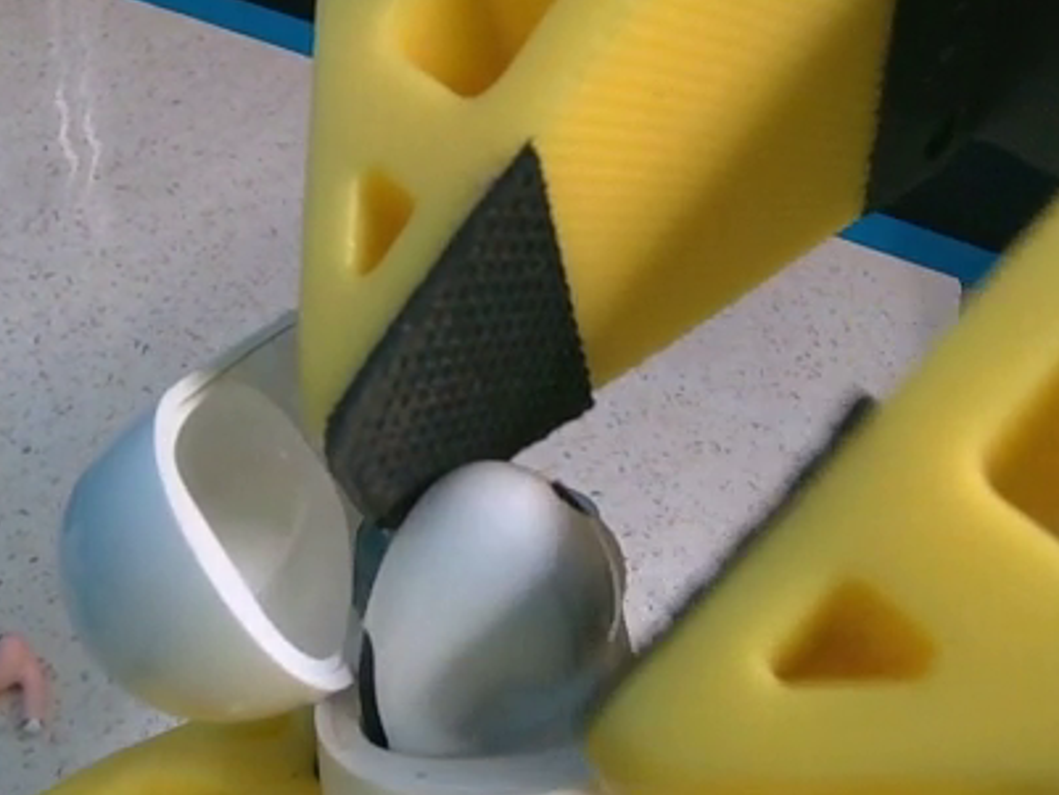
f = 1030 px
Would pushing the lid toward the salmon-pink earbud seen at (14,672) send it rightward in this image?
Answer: no
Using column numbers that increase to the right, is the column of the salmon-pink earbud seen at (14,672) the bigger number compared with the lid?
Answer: no
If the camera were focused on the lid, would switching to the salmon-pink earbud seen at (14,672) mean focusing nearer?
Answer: no
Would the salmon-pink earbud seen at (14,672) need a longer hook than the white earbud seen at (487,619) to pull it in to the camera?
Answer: yes
